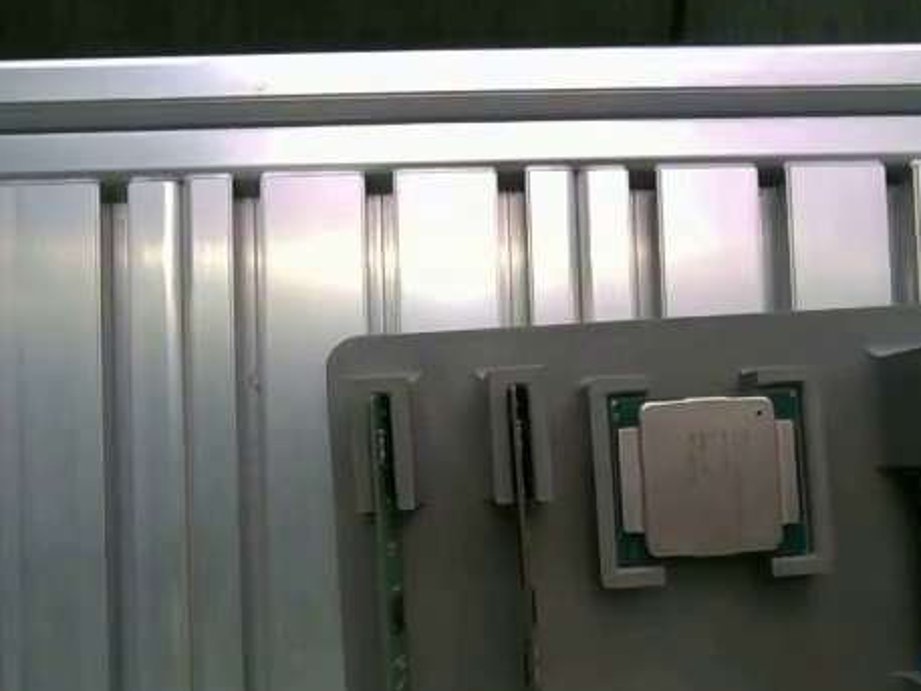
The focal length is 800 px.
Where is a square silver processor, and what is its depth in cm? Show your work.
Location: (708, 450)
Edge pixels: (707, 400), (715, 555)
Apparent size = √((715 − 707)² + (555 − 400)²) = 155 px
Physical size ≈ 4.2 cm
Distance from the camera = focal length × physical size / apparent size = 800 × 4.2 / 155 = 21.7 cm
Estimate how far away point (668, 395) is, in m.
0.23
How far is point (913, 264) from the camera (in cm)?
24.3
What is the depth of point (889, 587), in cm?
23.0
